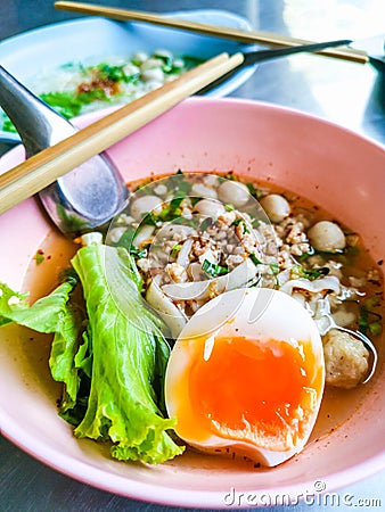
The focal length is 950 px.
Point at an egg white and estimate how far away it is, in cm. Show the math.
Pixel: (247, 324)
Edges: (211, 449), (265, 290)
Span in the image = sqrt((265 - 211)^2 + (449 - 290)^2) = 168 px
Physical span: about 5.2 cm
Distance = focal length * physical span / span in the image = 950 * 5.2 / 168 = 29.4 cm
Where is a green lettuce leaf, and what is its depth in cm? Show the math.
Pixel: (122, 360)
Edges: (104, 246), (140, 460)
Span in the image = sqrt((140 - 104)^2 + (460 - 246)^2) = 217 px
Physical span: about 6.6 cm
Distance = focal length * physical span / span in the image = 950 * 6.6 / 217 = 28.9 cm
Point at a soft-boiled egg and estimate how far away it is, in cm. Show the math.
Pixel: (247, 377)
Edges: (234, 452), (263, 288)
Span in the image = sqrt((263 - 234)^2 + (452 - 288)^2) = 167 px
Physical span: about 4.9 cm
Distance = focal length * physical span / span in the image = 950 * 4.9 / 167 = 27.9 cm
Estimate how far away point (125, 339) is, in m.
0.29
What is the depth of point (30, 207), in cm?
33.8
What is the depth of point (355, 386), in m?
0.30
